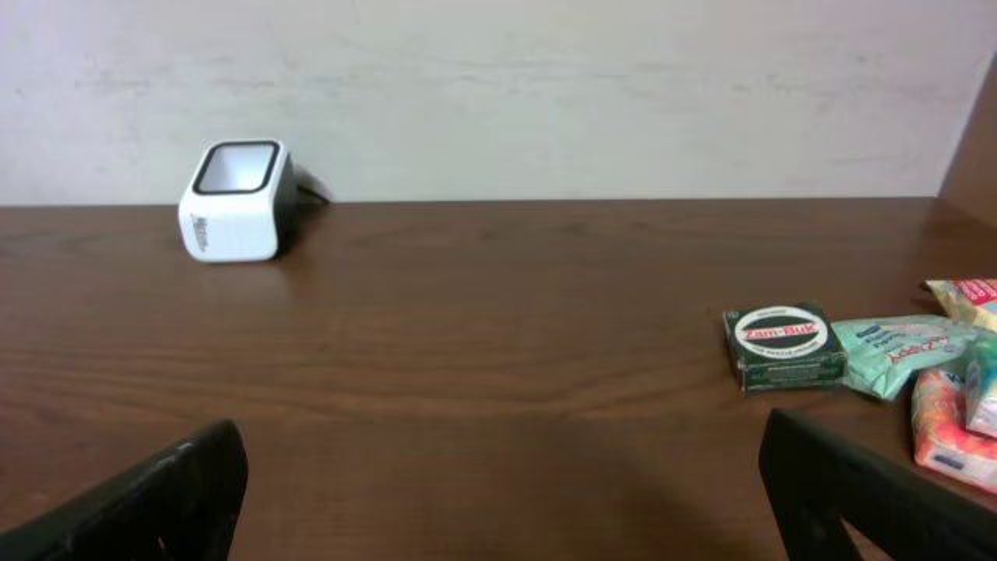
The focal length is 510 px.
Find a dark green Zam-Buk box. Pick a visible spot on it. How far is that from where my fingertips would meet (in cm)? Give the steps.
Where the fingertips would meet: pixel (492, 463), depth ≈ 9.5 cm
Dark green Zam-Buk box: pixel (787, 352), depth ≈ 33.2 cm
Ahead = object depth - fingertip depth = 33.2 - 9.5 = 23.7 cm
Right of the fingertips ≈ 19.4 cm
Down from the fingertips ≈ 1.5 cm
Straight-line distance = sqrt(ahead^2 + right^2 + down^2) = sqrt(23.7^2 + 19.4^2 + 1.5^2) = 30.7 cm
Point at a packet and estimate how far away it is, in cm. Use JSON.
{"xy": [894, 345], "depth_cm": 33.8}
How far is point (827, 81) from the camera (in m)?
0.56
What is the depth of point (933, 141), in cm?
59.3
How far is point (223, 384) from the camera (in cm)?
35.3
